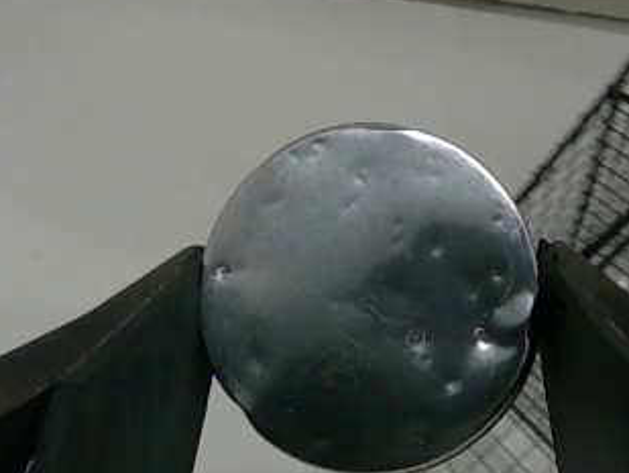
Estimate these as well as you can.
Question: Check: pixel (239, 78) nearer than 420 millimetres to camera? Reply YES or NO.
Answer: NO

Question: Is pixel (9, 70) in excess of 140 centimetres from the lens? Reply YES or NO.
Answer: NO

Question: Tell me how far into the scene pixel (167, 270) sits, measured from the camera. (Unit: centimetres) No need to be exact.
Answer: 13

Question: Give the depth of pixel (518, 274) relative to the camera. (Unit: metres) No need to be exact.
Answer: 0.13

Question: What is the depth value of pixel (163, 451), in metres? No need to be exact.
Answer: 0.12

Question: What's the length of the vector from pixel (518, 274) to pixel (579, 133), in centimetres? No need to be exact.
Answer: 19

